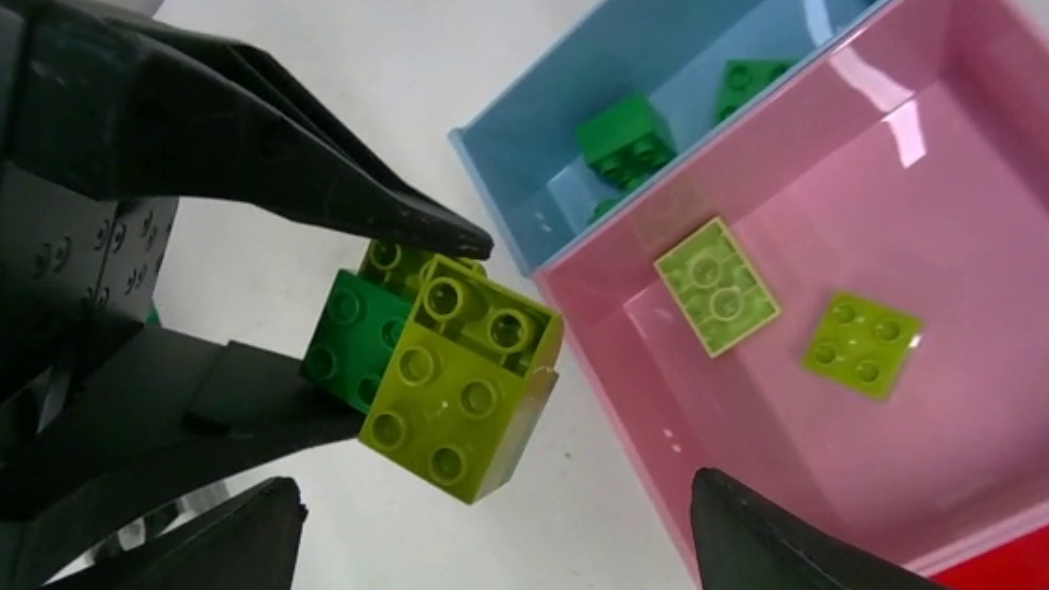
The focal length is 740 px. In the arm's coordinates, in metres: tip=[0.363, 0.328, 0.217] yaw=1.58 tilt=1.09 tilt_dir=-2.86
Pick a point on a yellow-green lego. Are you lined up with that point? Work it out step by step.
Yellow-green lego: pixel (469, 378)
Spot straight below the gripper: (661, 492)
Error right in the image ≈ -0.009 m
Error up in the image ≈ 0.024 m
Image right, in the arm's axes = (cos(yaw), sin(yaw)) = (cos(1.58), sin(1.58)) = (-0.009, 1.000)
Image up, in the arm's axes = (-sin(yaw), cos(yaw)) = (-1.000, -0.009)
Move = error right · image right + error up · image up = -0.009 · (-0.009, 1.000) + 0.024 · (-1.000, -0.009) = (-0.024, -0.009) m
Target = tip + move = (0.363, 0.328) + (-0.024, -0.009) = (0.339, 0.319) m
Length of the move = √((-0.024)² + (-0.009)²) = 0.026 m
Lined up (within 0.02 m)? 0.026 ≥ 0.02, so no
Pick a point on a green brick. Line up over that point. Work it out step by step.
Green brick: pixel (727, 303)
Spot straight below the gripper: (661, 492)
Error right in the image ≈ 0.015 m
Error up in the image ≈ 0.073 m
Image right, in the arm's axes = (cos(yaw), sin(yaw)) = (cos(1.58), sin(1.58)) = (-0.009, 1.000)
Image up, in the arm's axes = (-sin(yaw), cos(yaw)) = (-1.000, -0.009)
Move = error right · image right + error up · image up = 0.015 · (-0.009, 1.000) + 0.073 · (-1.000, -0.009) = (-0.073, 0.014) m
Target = tip + move = (0.363, 0.328) + (-0.073, 0.014) = (0.290, 0.342) m
Length of the move = √((-0.073)² + 0.014²) = 0.074 m
Lined up already (within 0.02 m)? 0.074 ≥ 0.02, so no
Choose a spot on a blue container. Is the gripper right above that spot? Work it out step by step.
Blue container: pixel (710, 4)
Spot straight below the gripper: (661, 492)
Error right in the image ≈ 0.019 m
Error up in the image ≈ 0.192 m
Image right, in the arm's axes = (cos(yaw), sin(yaw)) = (cos(1.58), sin(1.58)) = (-0.009, 1.000)
Image up, in the arm's axes = (-sin(yaw), cos(yaw)) = (-1.000, -0.009)
Move = error right · image right + error up · image up = 0.019 · (-0.009, 1.000) + 0.192 · (-1.000, -0.009) = (-0.192, 0.017) m
Target = tip + move = (0.363, 0.328) + (-0.192, 0.017) = (0.171, 0.345) m
Length of the move = √((-0.192)² + 0.017²) = 0.193 m
Lined up (within 0.02 m)? 0.193 ≥ 0.02, so no
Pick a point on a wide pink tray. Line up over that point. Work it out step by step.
Wide pink tray: pixel (924, 174)
Spot straight below the gripper: (661, 492)
Error right in the image ≈ 0.087 m
Error up in the image ≈ 0.114 m
Image right, in the arm's axes = (cos(yaw), sin(yaw)) = (cos(1.58), sin(1.58)) = (-0.009, 1.000)
Image up, in the arm's axes = (-sin(yaw), cos(yaw)) = (-1.000, -0.009)
Move = error right · image right + error up · image up = 0.087 · (-0.009, 1.000) + 0.114 · (-1.000, -0.009) = (-0.115, 0.086) m
Target = tip + move = (0.363, 0.328) + (-0.115, 0.086) = (0.248, 0.414) m
Length of the move = √((-0.115)² + 0.086²) = 0.144 m
Lined up already (within 0.02 m)? 0.144 ≥ 0.02, so no
